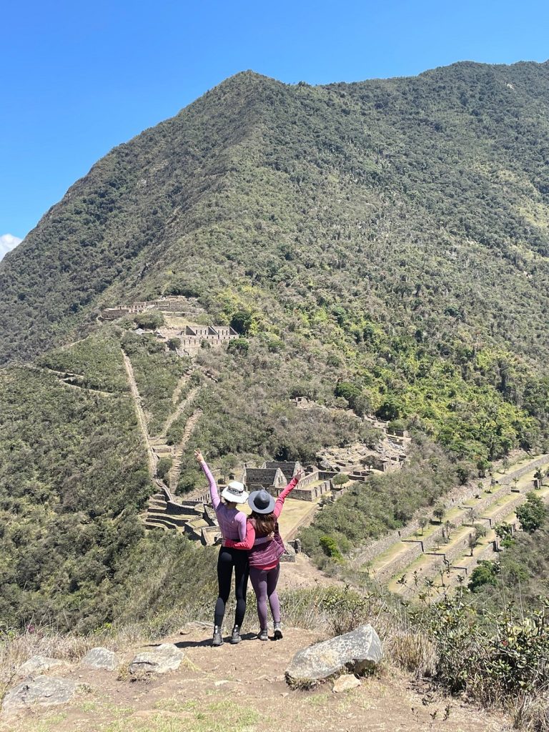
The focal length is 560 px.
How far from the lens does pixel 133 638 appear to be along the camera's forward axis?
8.30 m

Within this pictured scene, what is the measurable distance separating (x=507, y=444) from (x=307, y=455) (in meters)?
20.3

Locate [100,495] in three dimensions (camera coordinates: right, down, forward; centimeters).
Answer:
(-861, 638, 2762)

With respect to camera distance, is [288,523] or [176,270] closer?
[288,523]

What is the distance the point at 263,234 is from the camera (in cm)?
7162

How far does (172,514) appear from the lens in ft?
81.8

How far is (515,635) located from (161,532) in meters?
19.5

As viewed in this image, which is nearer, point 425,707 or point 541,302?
point 425,707

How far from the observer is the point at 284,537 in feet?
74.7

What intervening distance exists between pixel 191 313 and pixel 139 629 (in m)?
43.1

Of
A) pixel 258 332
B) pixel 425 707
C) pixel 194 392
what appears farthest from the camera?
pixel 258 332

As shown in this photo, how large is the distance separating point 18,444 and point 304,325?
1162 inches

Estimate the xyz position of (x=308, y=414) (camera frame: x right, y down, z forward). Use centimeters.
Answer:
(235, 334, 3869)

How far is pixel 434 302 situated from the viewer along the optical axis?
66.2 meters

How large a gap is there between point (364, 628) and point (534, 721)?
183 cm

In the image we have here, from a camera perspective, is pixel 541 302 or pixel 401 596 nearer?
pixel 401 596

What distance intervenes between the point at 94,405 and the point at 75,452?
14.5 ft

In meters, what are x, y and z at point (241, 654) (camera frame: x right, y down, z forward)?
(-0.39, 3.41, 6.60)

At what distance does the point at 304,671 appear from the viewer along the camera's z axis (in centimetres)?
566

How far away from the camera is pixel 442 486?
35.6m

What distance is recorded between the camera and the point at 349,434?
38.5 metres

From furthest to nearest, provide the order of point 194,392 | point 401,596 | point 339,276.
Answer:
1. point 339,276
2. point 194,392
3. point 401,596

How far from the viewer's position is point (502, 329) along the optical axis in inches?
2569
